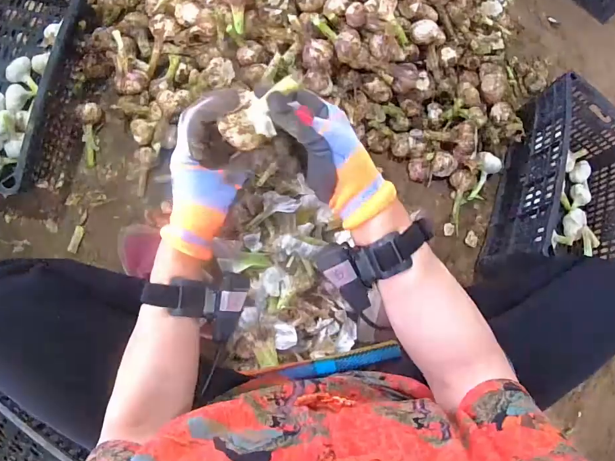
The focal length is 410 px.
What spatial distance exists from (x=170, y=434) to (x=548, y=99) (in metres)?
0.945

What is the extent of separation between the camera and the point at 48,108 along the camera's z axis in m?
0.692

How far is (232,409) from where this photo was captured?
0.290 m

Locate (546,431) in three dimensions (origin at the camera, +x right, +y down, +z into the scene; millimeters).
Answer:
(178, 144, 232)

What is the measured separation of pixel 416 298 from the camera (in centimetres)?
36.0

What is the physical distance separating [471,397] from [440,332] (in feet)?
0.223

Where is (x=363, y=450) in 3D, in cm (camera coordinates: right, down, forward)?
(4.1, 14.5, 24.0)

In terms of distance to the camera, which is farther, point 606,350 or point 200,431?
point 606,350

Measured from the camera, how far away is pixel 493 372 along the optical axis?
0.330 metres

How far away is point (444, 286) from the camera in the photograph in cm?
34.9

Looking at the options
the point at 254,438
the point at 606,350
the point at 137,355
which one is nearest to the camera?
the point at 254,438

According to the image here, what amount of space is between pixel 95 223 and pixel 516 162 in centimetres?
91.1

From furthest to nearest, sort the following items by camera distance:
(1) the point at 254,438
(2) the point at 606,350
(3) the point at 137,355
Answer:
(2) the point at 606,350
(3) the point at 137,355
(1) the point at 254,438

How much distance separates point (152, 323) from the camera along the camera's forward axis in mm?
352

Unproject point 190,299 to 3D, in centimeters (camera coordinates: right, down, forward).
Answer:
(-10.9, 6.6, 36.7)

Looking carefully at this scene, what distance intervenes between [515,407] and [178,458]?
0.814 ft

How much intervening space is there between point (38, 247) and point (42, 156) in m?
0.190

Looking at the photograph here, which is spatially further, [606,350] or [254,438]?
[606,350]

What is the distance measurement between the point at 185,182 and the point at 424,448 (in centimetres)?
30.1

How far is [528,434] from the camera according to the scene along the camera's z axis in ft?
0.752

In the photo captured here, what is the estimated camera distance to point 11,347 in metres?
0.306

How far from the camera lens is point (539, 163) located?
0.745m
